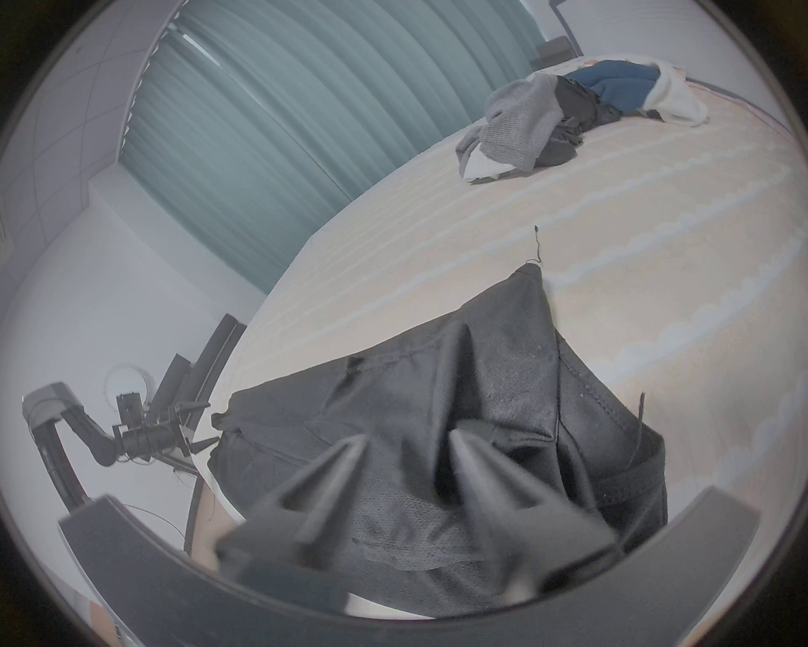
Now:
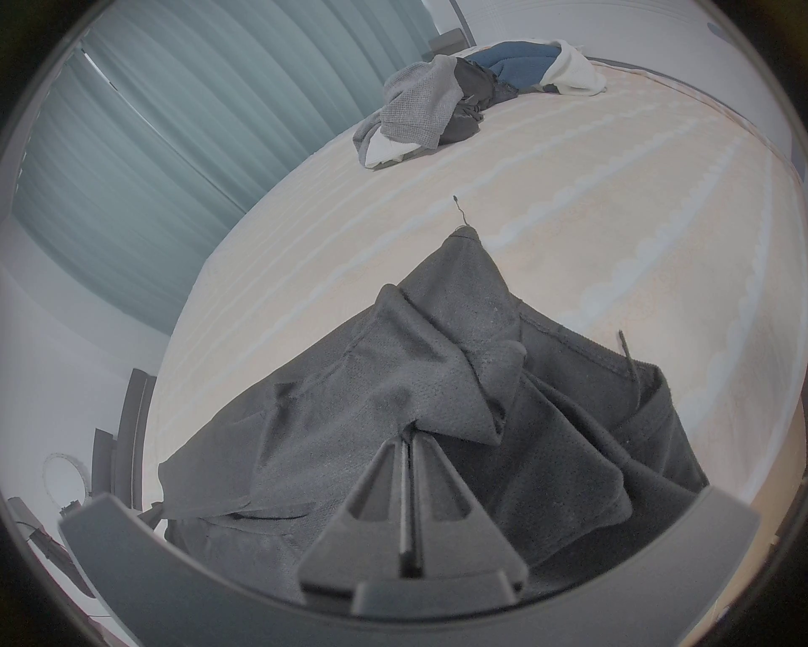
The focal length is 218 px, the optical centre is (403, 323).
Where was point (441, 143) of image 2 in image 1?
[536, 166]
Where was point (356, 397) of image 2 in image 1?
[408, 383]
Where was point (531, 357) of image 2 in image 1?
[554, 392]
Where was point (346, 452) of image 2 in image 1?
[387, 422]
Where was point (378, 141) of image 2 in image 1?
[477, 157]
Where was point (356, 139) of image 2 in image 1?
[459, 150]
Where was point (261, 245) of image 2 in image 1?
[361, 236]
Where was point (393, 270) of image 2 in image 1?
[466, 287]
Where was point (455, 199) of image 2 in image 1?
[535, 229]
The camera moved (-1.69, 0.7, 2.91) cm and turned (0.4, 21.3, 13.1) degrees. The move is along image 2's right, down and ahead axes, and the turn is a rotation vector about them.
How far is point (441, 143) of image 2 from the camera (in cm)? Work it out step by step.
Same point in image 1: (536, 166)
Lens distortion: too large to triangulate
Depth by eye: about 25.6 cm
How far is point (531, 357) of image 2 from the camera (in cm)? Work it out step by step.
Same point in image 1: (554, 392)
Lens distortion: too large to triangulate
Depth by eye: about 9.9 cm
